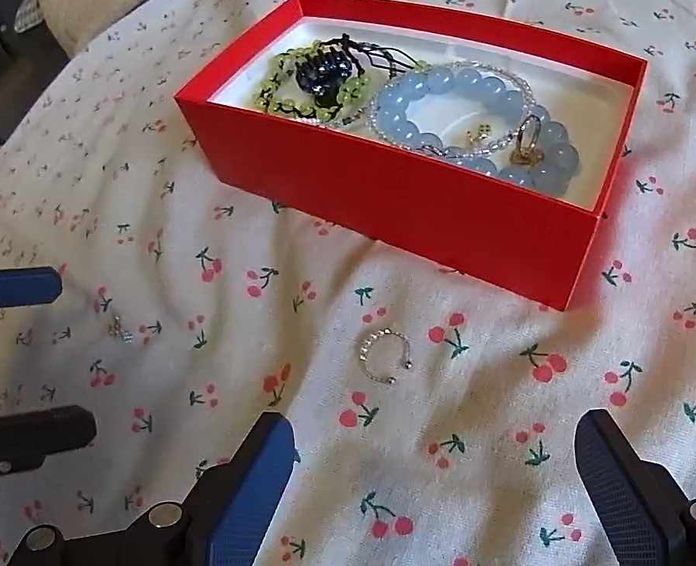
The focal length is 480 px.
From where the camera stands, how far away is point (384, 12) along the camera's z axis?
7.85 inches

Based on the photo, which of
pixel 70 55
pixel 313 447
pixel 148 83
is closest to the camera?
pixel 313 447

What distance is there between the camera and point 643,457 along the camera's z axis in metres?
0.121

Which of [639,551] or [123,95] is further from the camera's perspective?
[123,95]

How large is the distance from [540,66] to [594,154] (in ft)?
0.172

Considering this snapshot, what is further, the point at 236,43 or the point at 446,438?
the point at 236,43

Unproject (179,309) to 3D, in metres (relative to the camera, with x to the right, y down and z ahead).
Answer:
(-0.075, 0.011, 0.202)

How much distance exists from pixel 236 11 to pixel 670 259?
33.5 centimetres

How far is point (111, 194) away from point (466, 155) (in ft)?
0.688

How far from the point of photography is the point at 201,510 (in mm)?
78

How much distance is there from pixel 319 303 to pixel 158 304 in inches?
3.15

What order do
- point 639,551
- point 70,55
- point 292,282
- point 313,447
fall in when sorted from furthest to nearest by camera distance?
point 70,55
point 292,282
point 313,447
point 639,551

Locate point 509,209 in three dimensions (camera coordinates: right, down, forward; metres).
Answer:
(0.047, -0.022, 0.132)

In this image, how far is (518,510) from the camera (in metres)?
0.128

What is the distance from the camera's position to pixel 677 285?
148 millimetres

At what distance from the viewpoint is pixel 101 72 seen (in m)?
0.398

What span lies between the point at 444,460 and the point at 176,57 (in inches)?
13.27

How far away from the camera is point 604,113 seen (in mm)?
153

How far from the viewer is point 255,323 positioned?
18.9 centimetres

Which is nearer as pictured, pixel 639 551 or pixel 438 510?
pixel 639 551

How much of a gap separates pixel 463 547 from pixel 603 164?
135 millimetres

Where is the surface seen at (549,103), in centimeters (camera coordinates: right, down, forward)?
(7.6, -7.1, 16.4)

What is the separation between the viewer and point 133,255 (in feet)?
0.734
